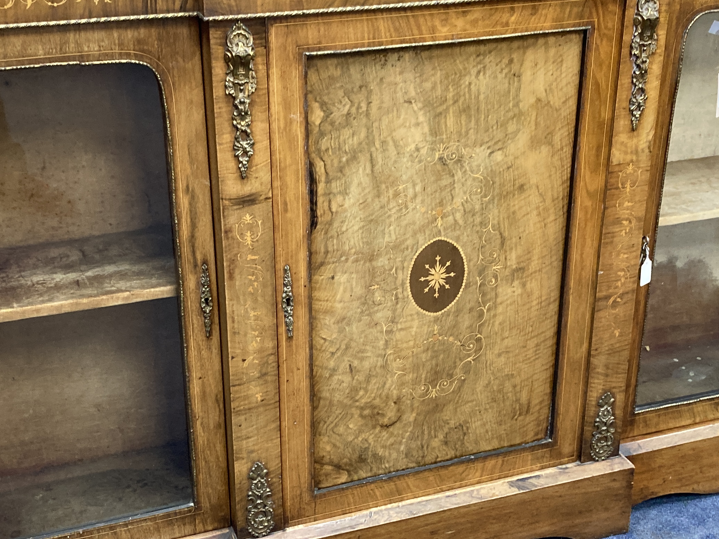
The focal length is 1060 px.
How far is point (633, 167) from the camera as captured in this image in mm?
2020

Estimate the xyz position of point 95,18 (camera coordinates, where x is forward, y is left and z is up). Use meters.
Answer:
(1.60, 0.39, 0.38)

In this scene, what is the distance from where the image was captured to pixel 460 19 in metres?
1.78

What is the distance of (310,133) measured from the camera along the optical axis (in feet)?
5.81

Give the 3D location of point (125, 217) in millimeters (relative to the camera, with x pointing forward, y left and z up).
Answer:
(1804, 395, 87)

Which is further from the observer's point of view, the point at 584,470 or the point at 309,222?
the point at 584,470

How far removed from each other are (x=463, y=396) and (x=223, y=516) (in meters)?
0.52

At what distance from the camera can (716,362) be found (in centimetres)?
239

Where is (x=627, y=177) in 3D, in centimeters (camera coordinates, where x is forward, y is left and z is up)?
(202, -51, 17)

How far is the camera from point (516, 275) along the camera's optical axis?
79.8 inches

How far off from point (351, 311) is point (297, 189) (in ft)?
0.88

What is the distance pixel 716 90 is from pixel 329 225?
2.88 ft

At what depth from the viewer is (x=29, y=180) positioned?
1.73 meters

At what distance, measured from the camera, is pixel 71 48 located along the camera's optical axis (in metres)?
1.62

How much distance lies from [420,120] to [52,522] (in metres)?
0.98

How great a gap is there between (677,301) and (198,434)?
110 centimetres

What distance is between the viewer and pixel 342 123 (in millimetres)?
1788

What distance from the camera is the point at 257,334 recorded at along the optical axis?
187 centimetres

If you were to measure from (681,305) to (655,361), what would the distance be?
0.14 m

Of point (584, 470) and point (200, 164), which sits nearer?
point (200, 164)

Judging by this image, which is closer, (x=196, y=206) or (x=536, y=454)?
(x=196, y=206)
